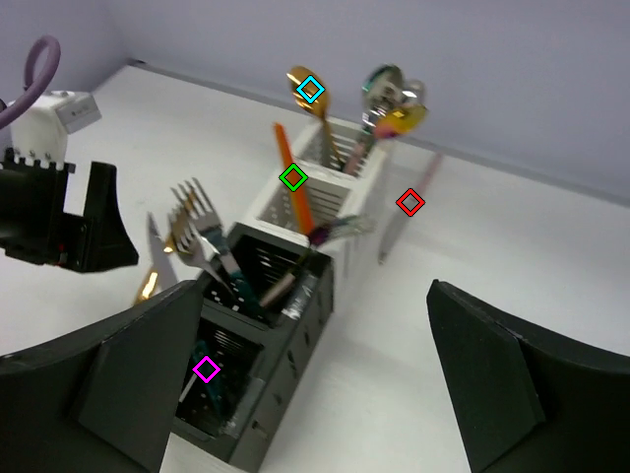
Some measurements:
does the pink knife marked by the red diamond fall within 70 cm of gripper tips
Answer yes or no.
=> yes
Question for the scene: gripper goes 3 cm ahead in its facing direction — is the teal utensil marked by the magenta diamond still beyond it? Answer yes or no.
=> yes
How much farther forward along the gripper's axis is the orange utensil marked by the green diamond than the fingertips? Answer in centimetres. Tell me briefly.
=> 24.0 cm forward.
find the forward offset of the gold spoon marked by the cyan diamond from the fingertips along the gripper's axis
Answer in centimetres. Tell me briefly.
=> 35.3 cm more.
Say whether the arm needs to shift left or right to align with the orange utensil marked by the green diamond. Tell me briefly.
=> Going by the photo, left.
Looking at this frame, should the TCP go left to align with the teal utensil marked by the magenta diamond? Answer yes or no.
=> yes
